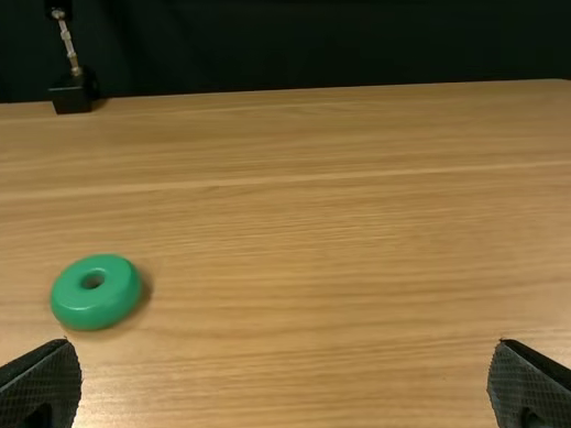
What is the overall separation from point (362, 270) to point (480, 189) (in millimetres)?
161

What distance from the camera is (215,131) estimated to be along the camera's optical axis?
1.645 ft

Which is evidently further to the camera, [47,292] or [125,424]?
[47,292]

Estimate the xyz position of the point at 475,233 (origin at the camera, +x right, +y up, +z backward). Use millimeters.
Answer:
(155, -16, -349)

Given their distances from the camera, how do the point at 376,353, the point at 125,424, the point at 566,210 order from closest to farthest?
the point at 125,424 < the point at 376,353 < the point at 566,210

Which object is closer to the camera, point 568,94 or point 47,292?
point 47,292

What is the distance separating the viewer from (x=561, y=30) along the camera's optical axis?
0.65m

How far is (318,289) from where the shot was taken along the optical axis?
30.4cm

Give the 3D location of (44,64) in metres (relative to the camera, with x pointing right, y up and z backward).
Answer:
(-0.387, 0.241, -0.673)

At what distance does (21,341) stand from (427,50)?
65.2 centimetres

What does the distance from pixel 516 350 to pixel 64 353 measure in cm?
9.3

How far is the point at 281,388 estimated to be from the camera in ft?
0.80

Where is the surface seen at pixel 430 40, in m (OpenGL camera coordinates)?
(0.225, 0.270, -0.657)

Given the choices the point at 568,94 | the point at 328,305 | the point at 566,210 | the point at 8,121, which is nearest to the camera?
the point at 328,305

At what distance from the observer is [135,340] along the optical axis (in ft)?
0.89

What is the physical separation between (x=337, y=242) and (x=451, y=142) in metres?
0.22

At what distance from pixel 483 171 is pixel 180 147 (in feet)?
1.04

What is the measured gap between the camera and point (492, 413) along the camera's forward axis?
23.1cm

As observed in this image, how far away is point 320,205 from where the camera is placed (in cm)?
38.3

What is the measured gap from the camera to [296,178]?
0.42 m

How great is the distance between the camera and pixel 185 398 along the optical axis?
0.24m

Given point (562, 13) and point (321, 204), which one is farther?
point (562, 13)

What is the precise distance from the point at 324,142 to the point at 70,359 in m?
0.41
